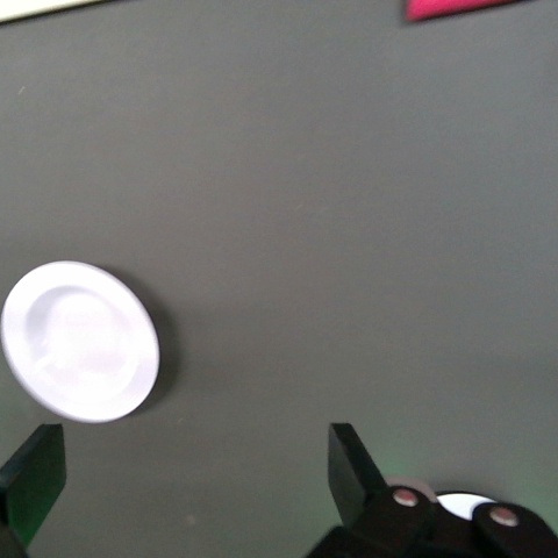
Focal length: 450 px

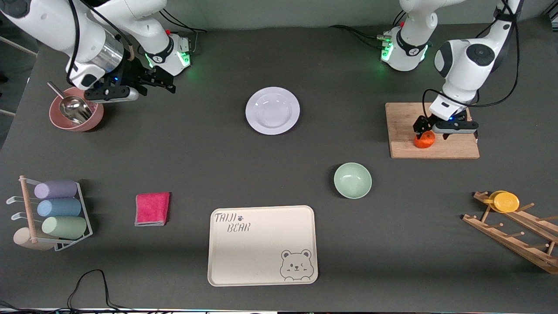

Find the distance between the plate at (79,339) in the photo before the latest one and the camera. around 600 millimeters
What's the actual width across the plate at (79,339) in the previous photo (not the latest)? around 220 millimeters
